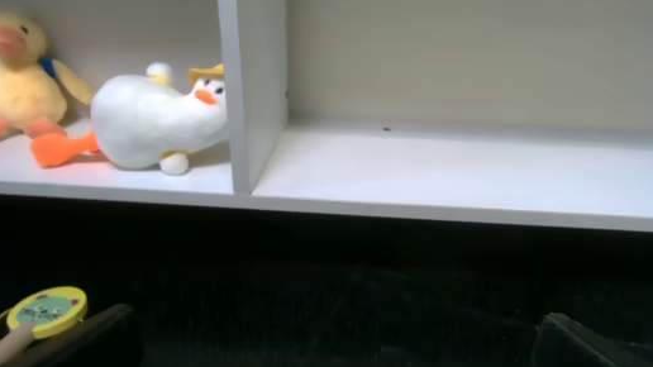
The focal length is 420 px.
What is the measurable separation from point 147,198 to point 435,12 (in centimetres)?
31.4

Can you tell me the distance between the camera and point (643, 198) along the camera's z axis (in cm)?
31.4

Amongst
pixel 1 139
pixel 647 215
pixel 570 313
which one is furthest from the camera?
pixel 1 139

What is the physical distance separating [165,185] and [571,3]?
0.40 meters

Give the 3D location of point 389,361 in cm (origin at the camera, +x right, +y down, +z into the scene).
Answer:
(4.4, 12.4, 28.6)

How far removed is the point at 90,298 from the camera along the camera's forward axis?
0.34 m

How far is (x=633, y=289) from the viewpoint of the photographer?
1.130ft

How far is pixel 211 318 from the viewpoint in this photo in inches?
12.69

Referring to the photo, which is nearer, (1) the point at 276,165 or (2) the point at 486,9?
(1) the point at 276,165

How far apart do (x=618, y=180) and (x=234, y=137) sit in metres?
0.31

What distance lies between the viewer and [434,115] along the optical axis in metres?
0.45

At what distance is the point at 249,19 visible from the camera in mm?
287

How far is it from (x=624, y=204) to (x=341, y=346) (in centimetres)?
23.9

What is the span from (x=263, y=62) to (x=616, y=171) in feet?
1.03

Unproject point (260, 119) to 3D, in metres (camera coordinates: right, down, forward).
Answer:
(-0.052, -0.050, 0.330)

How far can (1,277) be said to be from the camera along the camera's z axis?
1.200 feet

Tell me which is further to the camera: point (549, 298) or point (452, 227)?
point (452, 227)

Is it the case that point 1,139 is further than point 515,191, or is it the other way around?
point 1,139

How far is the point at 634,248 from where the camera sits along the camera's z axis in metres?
0.39

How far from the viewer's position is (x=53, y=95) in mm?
404

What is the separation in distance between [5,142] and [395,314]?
0.39 meters

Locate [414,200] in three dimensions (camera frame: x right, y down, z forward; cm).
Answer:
(6.6, 1.3, 30.7)

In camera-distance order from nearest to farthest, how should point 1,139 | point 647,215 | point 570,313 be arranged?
point 647,215, point 570,313, point 1,139
